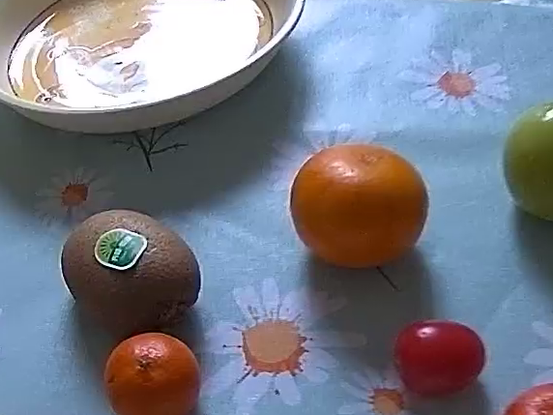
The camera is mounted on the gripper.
Query: If the frame were rotated by two half-turns, where would the kiwi sit relative to the red tomato at pixel x=441, y=356, left or right?
Result: Left.
Query: Suppose the red tomato at pixel x=441, y=356 gets carried past the kiwi to its far side. Would it go right or left across the image?
Result: Left.
Query: Suppose the image is mirrored top-to-bottom; is the red tomato at pixel x=441, y=356 then positioned lower in it than the kiwi?
Result: No.
